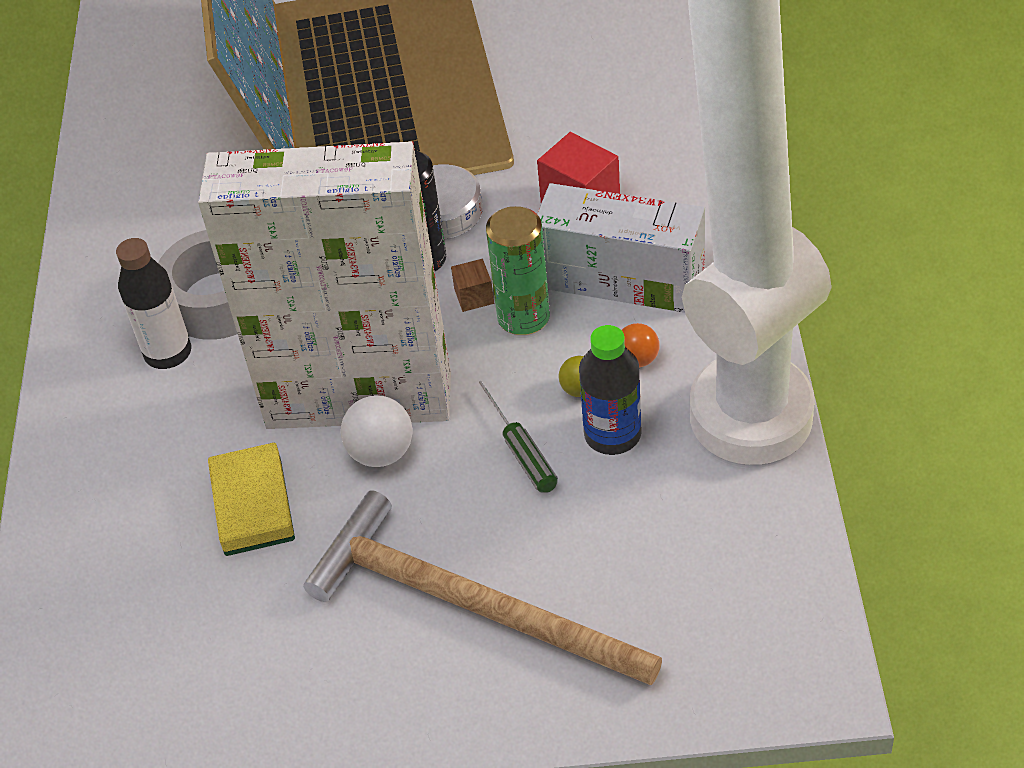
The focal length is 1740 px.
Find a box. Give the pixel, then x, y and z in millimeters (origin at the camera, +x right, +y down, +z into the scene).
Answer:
[621,246], at (106, -133, 1680)

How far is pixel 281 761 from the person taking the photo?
1442mm

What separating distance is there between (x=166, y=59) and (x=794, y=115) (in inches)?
46.72

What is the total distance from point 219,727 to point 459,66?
850mm

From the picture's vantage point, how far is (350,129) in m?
1.923

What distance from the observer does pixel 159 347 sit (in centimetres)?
170.8

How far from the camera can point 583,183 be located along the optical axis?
1.748 m

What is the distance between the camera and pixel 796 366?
5.349ft

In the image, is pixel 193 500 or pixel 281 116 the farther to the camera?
pixel 281 116

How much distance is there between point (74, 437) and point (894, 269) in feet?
4.541

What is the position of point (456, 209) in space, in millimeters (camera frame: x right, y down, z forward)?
(-57, -181, 1797)

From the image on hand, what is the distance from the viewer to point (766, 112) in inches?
52.40

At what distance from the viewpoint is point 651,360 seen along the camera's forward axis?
5.472 ft

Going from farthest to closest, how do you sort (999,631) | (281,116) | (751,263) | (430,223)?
(999,631) → (281,116) → (430,223) → (751,263)

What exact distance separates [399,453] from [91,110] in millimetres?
667

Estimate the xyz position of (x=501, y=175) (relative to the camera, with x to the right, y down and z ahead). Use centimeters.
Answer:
(-1.1, -22.5, 187.5)

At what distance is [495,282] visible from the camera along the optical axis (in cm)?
167.9

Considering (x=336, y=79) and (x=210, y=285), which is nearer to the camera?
(x=210, y=285)
